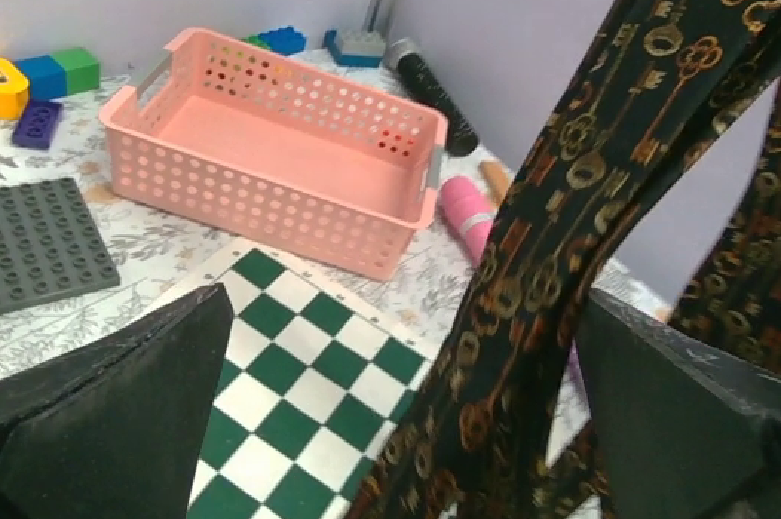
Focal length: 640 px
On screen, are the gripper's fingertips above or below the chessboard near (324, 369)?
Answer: above
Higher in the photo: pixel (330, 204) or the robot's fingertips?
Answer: pixel (330, 204)
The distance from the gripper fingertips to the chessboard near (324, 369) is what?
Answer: 383 mm
